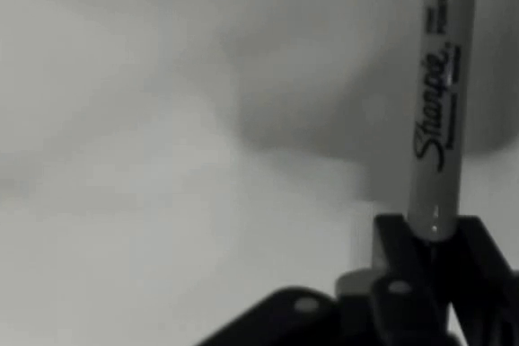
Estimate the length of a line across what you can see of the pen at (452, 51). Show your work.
Real span ≈ 1.1 cm
Opposite edges: (421, 49), (470, 53)
Apparent span = sqrt((470 - 421)^2 + (53 - 49)^2) = 49 px
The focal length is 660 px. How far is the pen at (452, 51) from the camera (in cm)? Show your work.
Distance from the camera = focal length * real span / apparent span = 660 * 1.1 / 49 = 14.8 cm
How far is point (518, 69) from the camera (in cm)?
18.6
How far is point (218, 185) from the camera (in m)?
0.201
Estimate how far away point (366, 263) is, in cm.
21.2
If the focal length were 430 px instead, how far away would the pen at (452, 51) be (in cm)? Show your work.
Distance from the camera = focal length * real span / apparent span = 430 * 1.1 / 49 = 9.7 cm
